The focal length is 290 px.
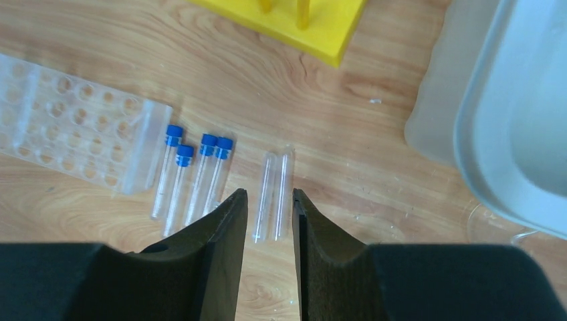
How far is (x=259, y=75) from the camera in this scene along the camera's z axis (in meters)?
0.241

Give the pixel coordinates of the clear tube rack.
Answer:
(66, 127)

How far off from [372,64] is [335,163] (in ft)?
0.282

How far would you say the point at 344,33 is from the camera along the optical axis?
8.66 inches

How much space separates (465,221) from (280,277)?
16.2cm

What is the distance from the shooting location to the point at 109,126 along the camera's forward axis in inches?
9.86

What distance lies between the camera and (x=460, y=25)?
0.184 meters

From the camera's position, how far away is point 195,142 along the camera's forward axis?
0.248m

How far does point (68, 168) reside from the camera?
0.257 m

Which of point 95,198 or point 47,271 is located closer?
point 47,271

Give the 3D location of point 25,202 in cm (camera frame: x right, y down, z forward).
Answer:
(-23.6, 4.0, 26.3)

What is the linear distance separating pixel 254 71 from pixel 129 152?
5.08 inches

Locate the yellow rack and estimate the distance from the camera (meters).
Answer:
(301, 20), 0.214 meters

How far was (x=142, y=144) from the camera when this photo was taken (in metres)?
0.248

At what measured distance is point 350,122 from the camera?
23.8cm

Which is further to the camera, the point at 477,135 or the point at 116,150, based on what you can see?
the point at 116,150

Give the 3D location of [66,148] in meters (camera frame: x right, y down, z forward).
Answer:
(-0.192, -0.009, 0.255)

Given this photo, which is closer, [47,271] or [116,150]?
[47,271]

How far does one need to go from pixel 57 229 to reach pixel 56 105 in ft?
0.370
